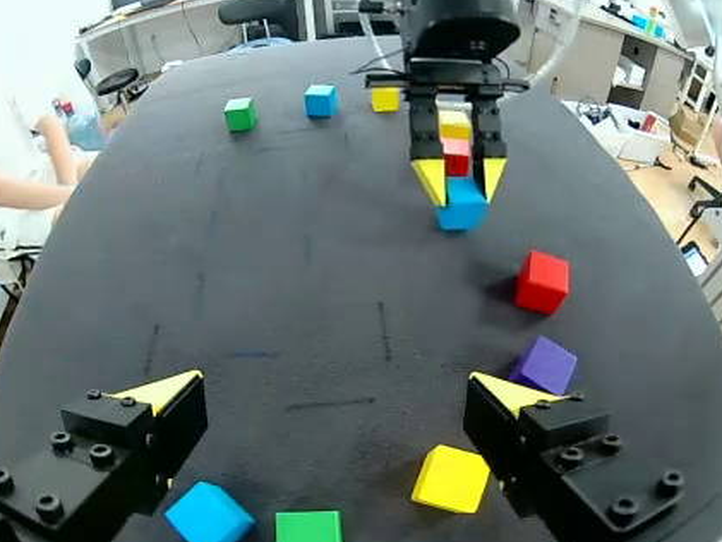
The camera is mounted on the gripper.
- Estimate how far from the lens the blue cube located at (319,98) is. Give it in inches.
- approx. 15.2 inches
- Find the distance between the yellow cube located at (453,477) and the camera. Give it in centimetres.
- approx. 15.1 centimetres
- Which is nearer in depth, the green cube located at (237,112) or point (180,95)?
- the green cube located at (237,112)
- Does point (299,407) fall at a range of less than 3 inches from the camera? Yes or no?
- no
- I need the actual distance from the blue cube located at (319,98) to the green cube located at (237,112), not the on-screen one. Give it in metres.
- approx. 0.098 metres
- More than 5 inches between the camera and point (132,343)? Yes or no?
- yes
